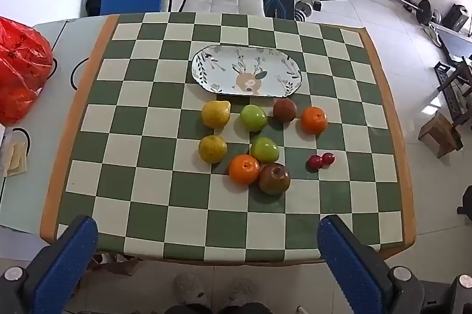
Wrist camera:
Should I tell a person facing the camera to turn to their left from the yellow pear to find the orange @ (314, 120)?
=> yes
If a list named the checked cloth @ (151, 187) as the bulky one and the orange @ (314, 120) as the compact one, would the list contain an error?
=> no
